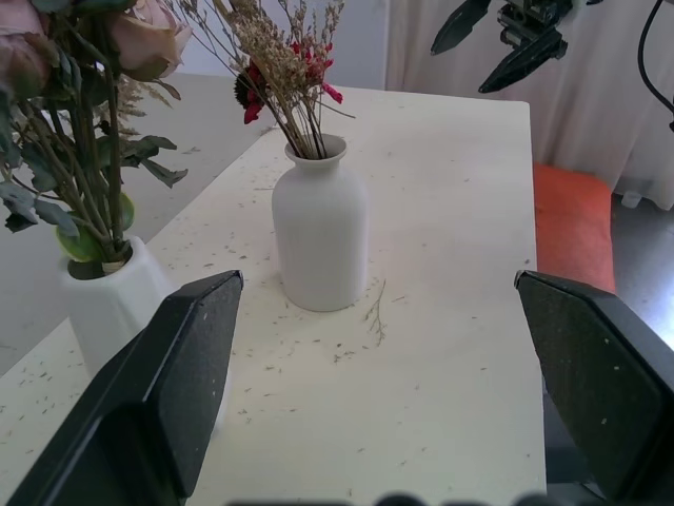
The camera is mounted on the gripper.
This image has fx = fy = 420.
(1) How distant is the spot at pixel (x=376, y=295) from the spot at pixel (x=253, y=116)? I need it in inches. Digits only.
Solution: 7.3
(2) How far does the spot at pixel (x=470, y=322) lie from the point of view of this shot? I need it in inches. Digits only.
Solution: 13.8
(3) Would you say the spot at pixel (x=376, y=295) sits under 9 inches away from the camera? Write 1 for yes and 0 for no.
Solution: 0
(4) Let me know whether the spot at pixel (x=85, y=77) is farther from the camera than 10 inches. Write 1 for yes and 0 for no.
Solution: 0
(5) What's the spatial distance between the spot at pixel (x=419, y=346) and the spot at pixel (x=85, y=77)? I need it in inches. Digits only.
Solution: 10.9
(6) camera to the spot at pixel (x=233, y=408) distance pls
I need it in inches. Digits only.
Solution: 11.7
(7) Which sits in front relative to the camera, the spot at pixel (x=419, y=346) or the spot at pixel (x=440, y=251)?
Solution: spot at pixel (x=419, y=346)
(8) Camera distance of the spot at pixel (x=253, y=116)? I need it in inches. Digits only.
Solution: 11.8
